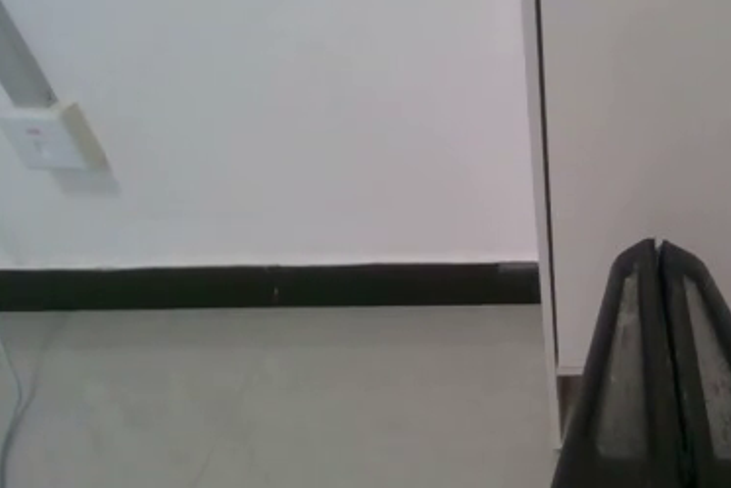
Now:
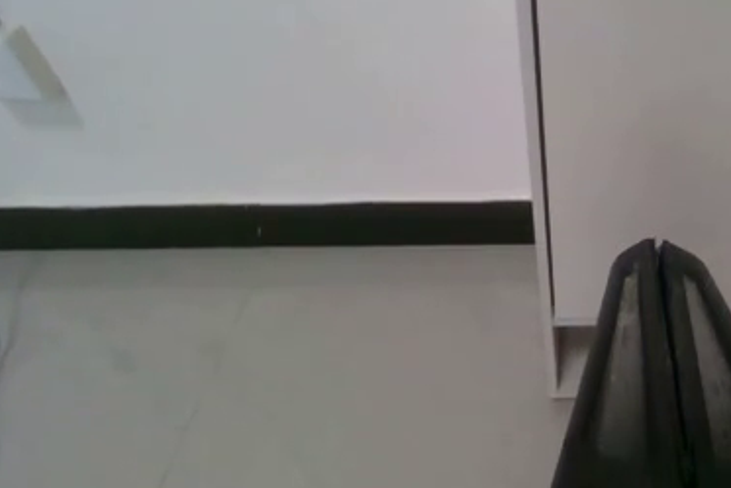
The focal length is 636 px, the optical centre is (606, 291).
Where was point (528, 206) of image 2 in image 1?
[534, 265]
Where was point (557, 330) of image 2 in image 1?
[561, 379]
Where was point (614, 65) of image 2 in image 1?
[614, 129]
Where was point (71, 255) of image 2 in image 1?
[94, 315]
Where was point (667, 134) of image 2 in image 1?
[662, 190]
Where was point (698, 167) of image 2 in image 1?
[692, 221]
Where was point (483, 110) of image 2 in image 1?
[491, 177]
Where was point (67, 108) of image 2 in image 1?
[106, 177]
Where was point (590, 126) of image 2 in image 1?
[593, 183]
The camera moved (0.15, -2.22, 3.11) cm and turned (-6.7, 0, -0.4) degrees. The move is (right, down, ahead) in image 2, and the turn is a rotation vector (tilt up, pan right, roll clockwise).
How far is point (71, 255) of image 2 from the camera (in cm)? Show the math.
Match in image 1: (94, 315)
Lens distortion: too large to triangulate
Depth by eye ~ 75.1 cm
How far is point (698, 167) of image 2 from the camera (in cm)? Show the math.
Match in image 1: (692, 221)
Lens distortion: small
Without the rotation = (692, 221) rotated by (6.7, 0, 0.4) degrees = (694, 145)
Shift in y = 145 - 167 = -22 px
Pixels from centre = 145 - 291 = -146 px
Depth = (focal length * move down - pixels from centre * move ahead) / shift = (636 * (-2.22) - (-146) * 3.11) / (-22) = (-1411.92 - (-454.06)) / (-22) = -957.86 / (-22) = 43.5 cm
